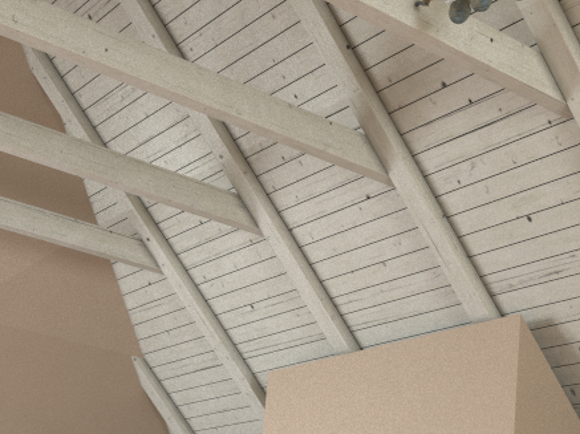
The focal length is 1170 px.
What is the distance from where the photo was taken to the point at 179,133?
144 inches

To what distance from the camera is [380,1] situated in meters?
2.37

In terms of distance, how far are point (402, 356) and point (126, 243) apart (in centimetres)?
113

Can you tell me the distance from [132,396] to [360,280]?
4.85ft

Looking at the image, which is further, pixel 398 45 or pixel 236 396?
pixel 236 396

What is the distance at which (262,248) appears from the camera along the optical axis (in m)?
3.69

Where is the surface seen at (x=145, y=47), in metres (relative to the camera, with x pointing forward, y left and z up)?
(2.76, 0.33, 0.37)

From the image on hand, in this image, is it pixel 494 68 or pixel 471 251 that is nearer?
pixel 494 68

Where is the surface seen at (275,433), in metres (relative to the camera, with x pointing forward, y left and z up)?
(3.76, 0.05, -0.70)

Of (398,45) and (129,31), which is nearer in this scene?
(398,45)

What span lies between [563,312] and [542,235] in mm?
223

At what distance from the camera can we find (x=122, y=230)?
4.15m

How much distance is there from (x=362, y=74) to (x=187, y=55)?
64 cm

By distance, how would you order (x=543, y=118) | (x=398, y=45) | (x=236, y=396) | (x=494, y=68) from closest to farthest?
1. (x=494, y=68)
2. (x=543, y=118)
3. (x=398, y=45)
4. (x=236, y=396)

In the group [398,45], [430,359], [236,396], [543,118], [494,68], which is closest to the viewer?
[494,68]

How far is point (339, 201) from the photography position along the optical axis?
3.35 metres

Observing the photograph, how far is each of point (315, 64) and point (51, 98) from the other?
1.16m

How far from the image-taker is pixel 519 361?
9.72 ft

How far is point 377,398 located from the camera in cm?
338

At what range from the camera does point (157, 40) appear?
11.3 ft

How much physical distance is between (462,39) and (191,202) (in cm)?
121

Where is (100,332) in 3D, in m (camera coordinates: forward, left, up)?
(4.40, 0.71, -0.43)

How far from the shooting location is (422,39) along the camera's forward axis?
245 centimetres
